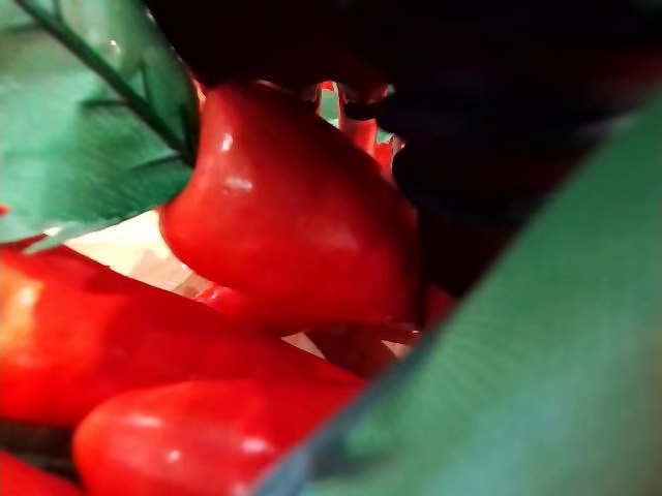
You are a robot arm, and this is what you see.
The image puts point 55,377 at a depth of 72 mm.
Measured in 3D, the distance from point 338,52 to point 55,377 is 95 mm.
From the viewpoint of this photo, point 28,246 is 78 mm away.
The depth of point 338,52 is 61 mm.
